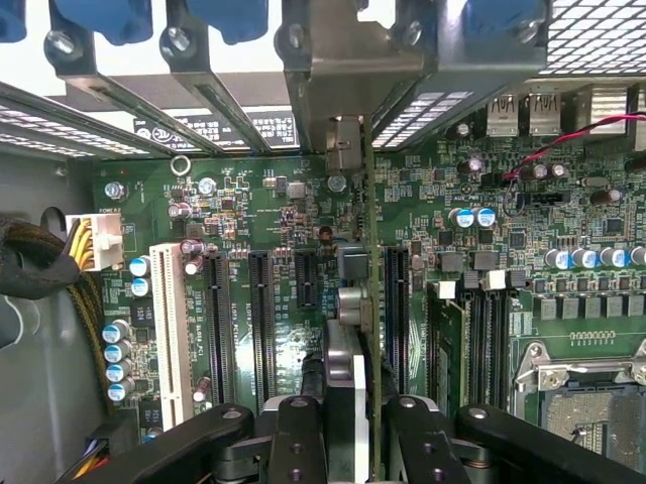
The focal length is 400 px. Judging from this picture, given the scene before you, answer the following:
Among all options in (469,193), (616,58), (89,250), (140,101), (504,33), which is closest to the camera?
(504,33)

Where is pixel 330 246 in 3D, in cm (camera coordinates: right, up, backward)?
(0.4, 0.0, -18.2)

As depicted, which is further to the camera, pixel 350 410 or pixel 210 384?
pixel 210 384

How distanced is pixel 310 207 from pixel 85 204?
102mm

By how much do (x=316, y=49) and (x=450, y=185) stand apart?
125 millimetres

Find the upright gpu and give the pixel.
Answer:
[369, 301]

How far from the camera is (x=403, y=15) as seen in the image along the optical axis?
0.227 ft

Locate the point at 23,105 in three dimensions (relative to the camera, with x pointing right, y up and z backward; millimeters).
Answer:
(-67, 32, -88)

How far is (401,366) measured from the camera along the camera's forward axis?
18.2 cm

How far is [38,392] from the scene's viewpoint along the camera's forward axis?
0.150 m

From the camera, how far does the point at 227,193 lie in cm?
17.9

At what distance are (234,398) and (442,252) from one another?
0.389 feet

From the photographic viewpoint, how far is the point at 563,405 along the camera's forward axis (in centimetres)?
18.9

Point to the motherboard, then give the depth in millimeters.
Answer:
(253, 192), 179 millimeters

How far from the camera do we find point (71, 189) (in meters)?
0.172

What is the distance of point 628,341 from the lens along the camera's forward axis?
0.620ft

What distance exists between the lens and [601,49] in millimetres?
116

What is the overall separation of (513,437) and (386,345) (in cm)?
9.6

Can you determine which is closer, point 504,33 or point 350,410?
point 504,33
